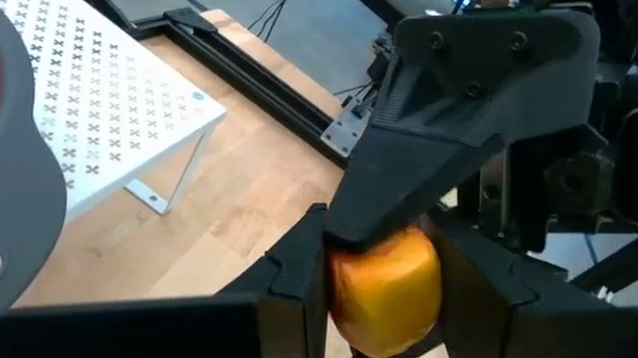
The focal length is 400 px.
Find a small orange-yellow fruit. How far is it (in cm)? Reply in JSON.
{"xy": [385, 280], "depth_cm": 8.4}
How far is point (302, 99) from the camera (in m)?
0.635
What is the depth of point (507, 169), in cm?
13.9
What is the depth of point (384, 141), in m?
0.104
